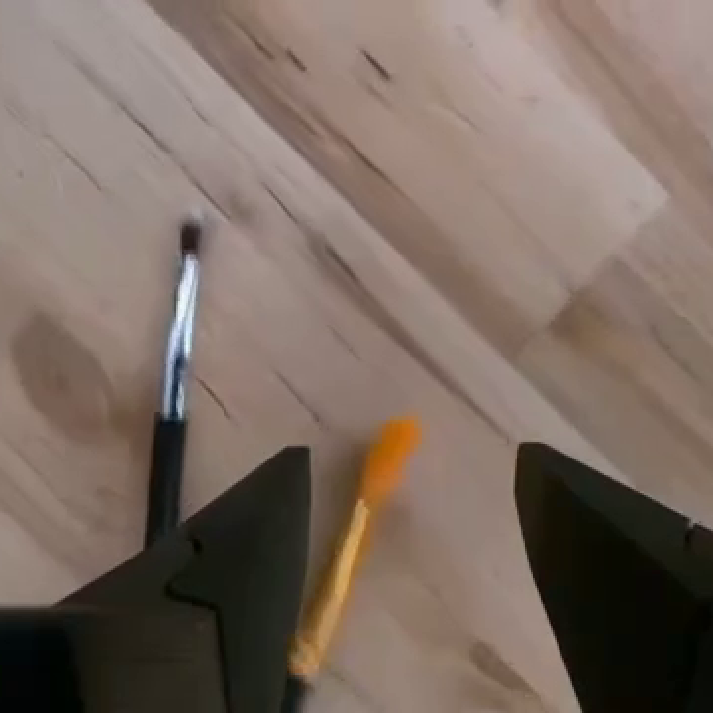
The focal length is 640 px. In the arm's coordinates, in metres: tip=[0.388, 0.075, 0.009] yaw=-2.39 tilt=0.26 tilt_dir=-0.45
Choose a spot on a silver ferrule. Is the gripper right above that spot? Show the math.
Silver ferrule: at (171, 407)
Spot straight below the gripper: (425, 436)
Gap right in the image: about -0.050 m
Gap up in the image: about 0.006 m
Image right, in the arm's axes = (cos(yaw), sin(yaw)) = (cos(-2.39), sin(-2.39)) = (-0.731, -0.683)
Image up, in the arm's axes = (-sin(yaw), cos(yaw)) = (0.683, -0.731)
Move = gap right * image right + gap up * image up = -0.050 * (-0.731, -0.683) + 0.006 * (0.683, -0.731) = (0.041, 0.030) m
Goal = tip + move = (0.388, 0.075) + (0.041, 0.030) = (0.429, 0.105) m
Length of the move = sqrt(0.041^2 + 0.030^2) = 0.051 m
Lined up (within 0.02 m)? 0.051 >= 0.02, so no
